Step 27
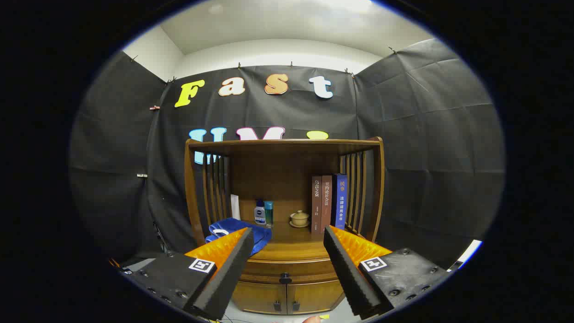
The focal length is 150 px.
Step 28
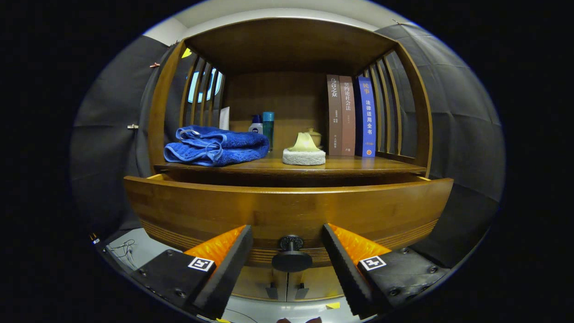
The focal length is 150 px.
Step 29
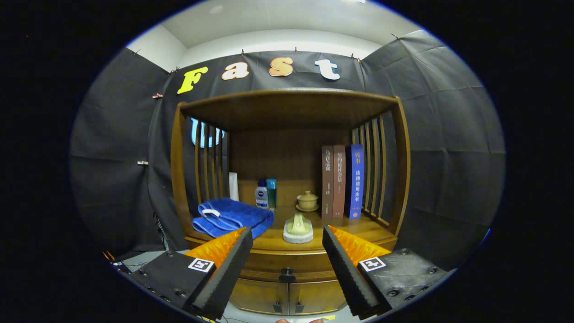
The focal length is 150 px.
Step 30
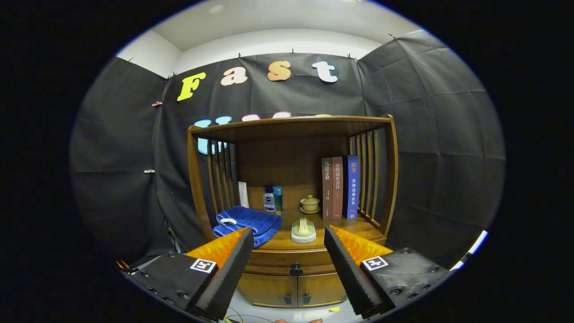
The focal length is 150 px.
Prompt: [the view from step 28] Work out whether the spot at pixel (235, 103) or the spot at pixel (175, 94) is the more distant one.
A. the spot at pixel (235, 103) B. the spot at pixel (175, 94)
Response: B

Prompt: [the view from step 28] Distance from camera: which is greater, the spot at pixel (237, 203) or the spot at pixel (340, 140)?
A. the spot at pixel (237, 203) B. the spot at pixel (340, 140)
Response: B

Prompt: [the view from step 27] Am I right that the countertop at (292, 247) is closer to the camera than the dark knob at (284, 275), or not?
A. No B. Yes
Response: A

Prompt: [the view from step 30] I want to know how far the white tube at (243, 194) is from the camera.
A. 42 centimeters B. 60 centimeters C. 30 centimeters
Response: B

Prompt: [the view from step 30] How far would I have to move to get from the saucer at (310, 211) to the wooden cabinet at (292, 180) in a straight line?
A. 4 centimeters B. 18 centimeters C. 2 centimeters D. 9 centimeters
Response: B

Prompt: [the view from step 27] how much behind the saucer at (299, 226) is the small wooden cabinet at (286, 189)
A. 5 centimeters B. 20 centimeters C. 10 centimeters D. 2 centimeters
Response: C

